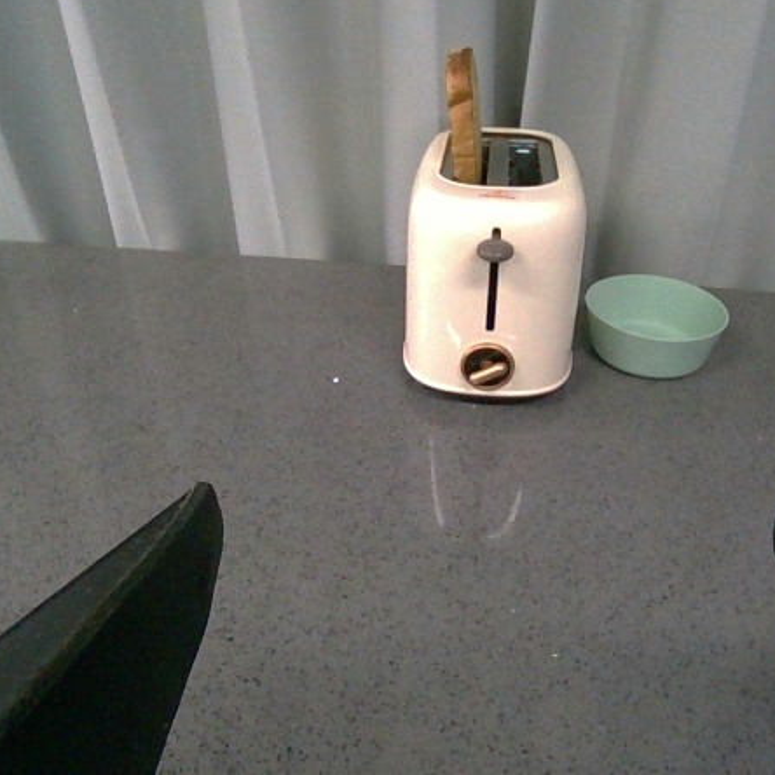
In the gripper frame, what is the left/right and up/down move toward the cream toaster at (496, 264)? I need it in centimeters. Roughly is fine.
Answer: 4 centimeters right and 11 centimeters down.
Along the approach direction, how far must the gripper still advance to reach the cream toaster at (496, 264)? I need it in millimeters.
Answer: 364 millimeters.
